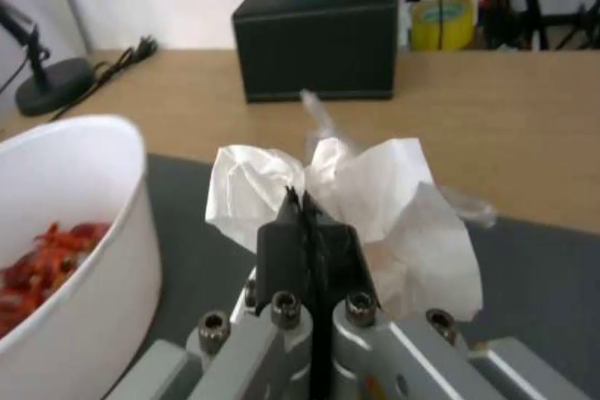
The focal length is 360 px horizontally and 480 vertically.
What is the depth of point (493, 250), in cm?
27.1
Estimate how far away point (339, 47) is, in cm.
42.9
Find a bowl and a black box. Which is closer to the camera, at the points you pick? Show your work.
Bowl: at (71, 172), depth ≈ 36.2 cm
Black box: at (317, 31), depth ≈ 42.7 cm
Comparison: 36.2 < 42.7
Closer: bowl
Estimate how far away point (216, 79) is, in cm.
58.7
